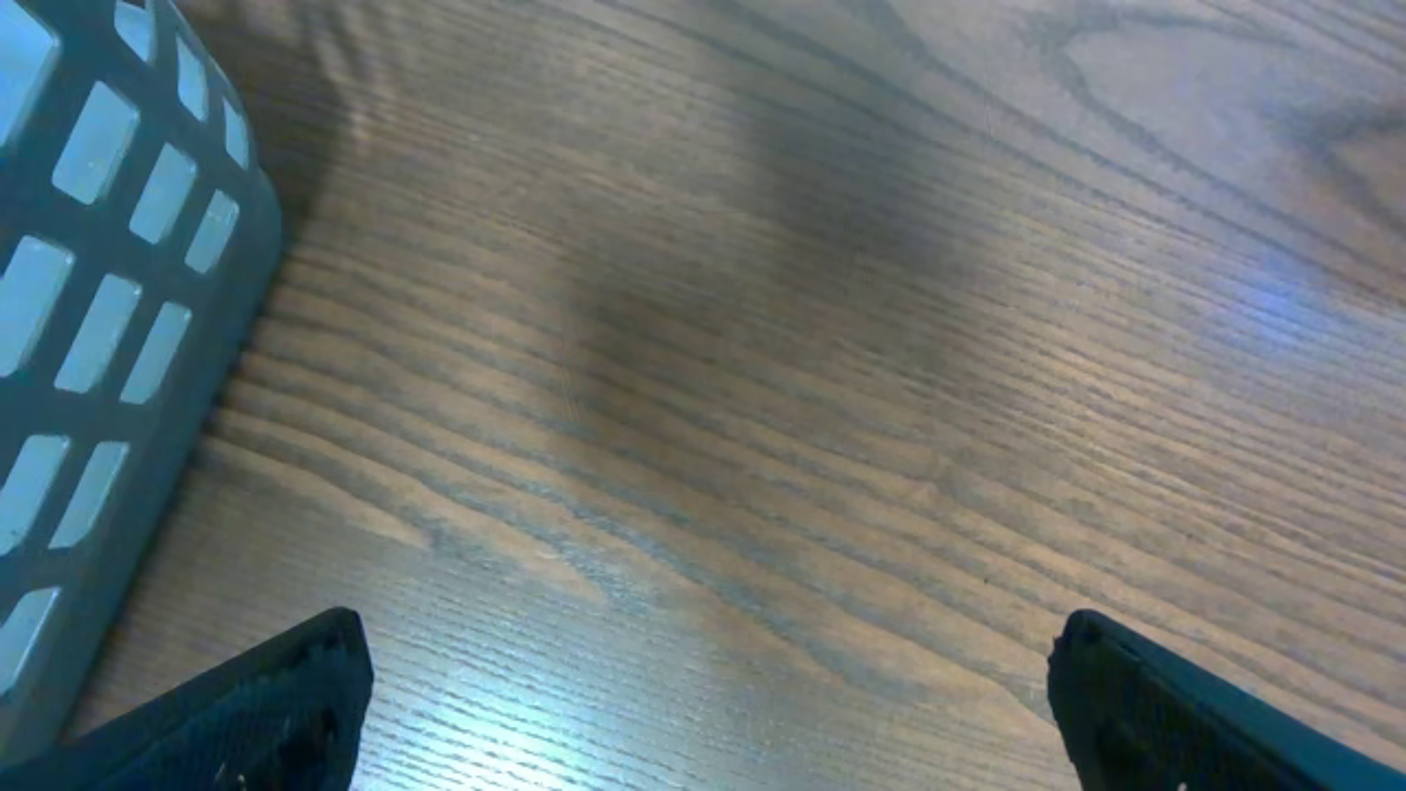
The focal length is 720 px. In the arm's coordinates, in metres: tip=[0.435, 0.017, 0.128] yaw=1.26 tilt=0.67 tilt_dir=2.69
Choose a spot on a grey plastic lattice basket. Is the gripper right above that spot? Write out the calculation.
Grey plastic lattice basket: at (139, 207)
Where the gripper would land: (658, 586)
Offset right in the image: about -0.119 m
Offset up in the image: about 0.085 m
Image right, in the arm's axes = (cos(yaw), sin(yaw)) = (cos(1.26), sin(1.26)) = (0.306, 0.952)
Image up, in the arm's axes = (-sin(yaw), cos(yaw)) = (-0.952, 0.306)
Move = offset right * image right + offset up * image up = -0.119 * (0.306, 0.952) + 0.085 * (-0.952, 0.306) = (-0.117, -0.087) m
New position = tip + move = (0.435, 0.017) + (-0.117, -0.087) = (0.318, -0.070) m
Length of the move = sqrt((-0.117)^2 + (-0.087)^2) = 0.146 m
Lined up (within 0.02 m)? 0.146 >= 0.02, so no
